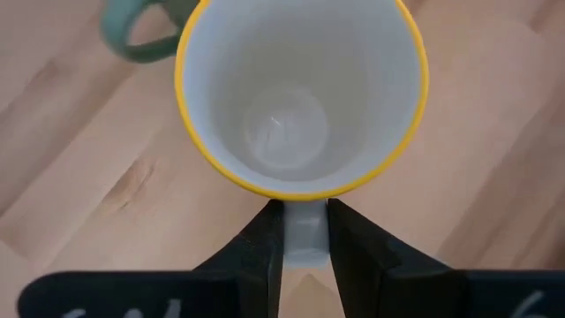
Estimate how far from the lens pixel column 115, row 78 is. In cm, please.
approx. 18.9 cm
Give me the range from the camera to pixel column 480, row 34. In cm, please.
approx. 20.8 cm
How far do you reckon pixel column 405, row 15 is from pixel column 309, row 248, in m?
approx. 0.083 m
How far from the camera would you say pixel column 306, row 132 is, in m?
approx. 0.137 m
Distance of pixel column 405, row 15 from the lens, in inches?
approx. 3.6 in
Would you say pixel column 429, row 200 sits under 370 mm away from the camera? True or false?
true
